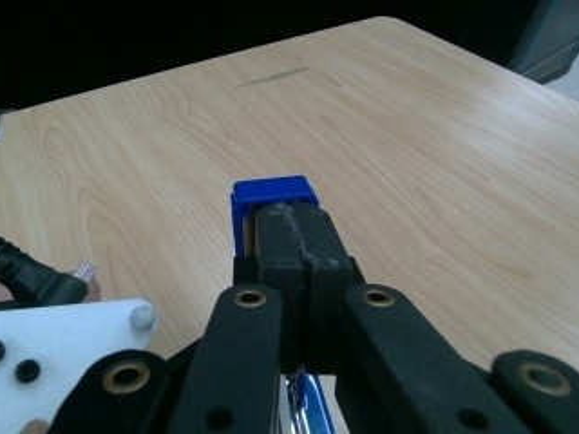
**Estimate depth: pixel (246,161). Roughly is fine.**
It's roughly 33 centimetres from the lens.

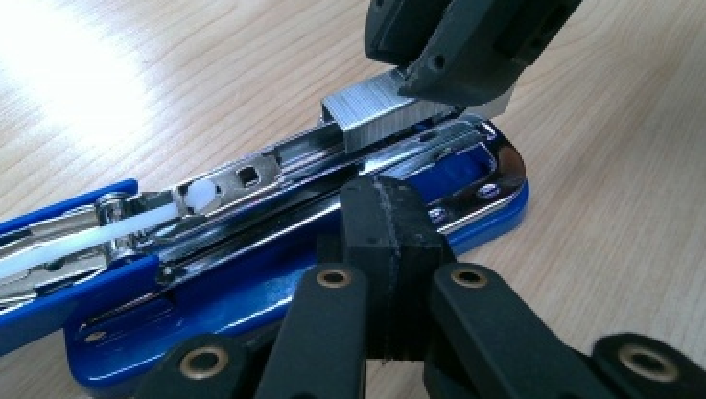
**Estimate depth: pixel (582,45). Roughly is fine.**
It's roughly 18 centimetres from the lens.

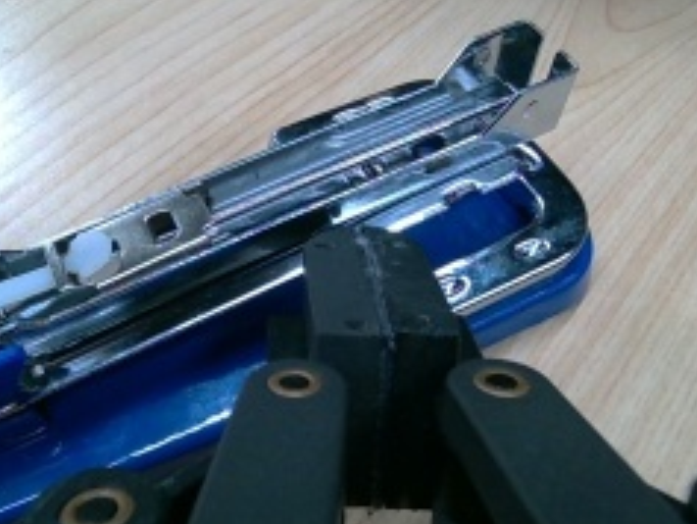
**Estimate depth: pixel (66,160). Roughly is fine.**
It's roughly 14 centimetres from the lens.

